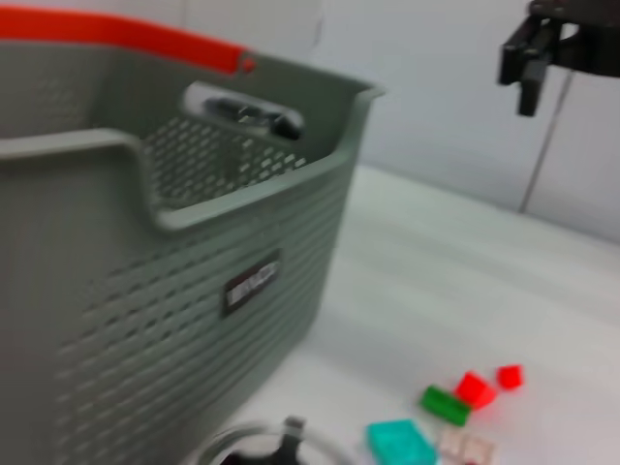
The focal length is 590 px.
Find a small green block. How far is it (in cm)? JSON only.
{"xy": [440, 402], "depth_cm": 39.0}
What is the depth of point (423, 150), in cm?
93.4
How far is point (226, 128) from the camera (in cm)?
49.2
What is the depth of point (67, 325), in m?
0.193
